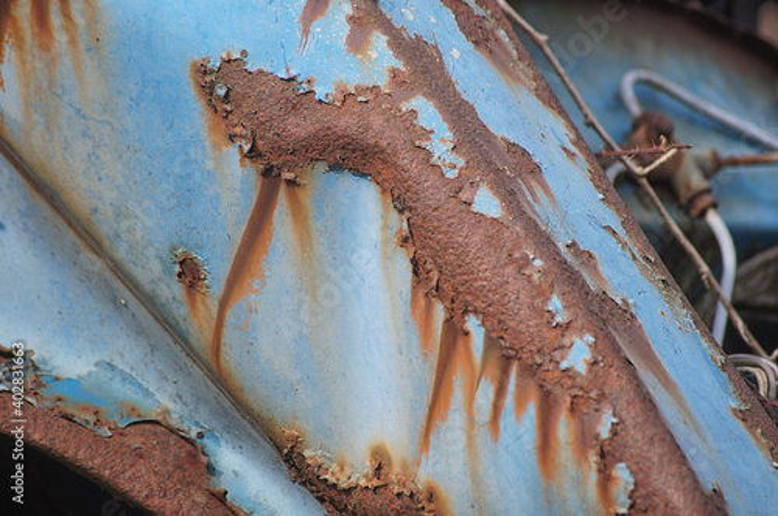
Q1. Compute the real length of the thin twig at [643, 149].
A1. 4.5 cm

Q2. I need the actual distance from the white cable at [725, 269] to the thin twig at [643, 149], not the on-screen one.
A2. 16.2 cm

Q3. Estimate the camera's range to the white cable at [725, 269].
A3. 61.3 cm

Q4. the white cable at [725, 269], width
A4. 0.9 cm

Q5. What's the camera's distance to the thin twig at [643, 149]?
A5. 48.7 cm

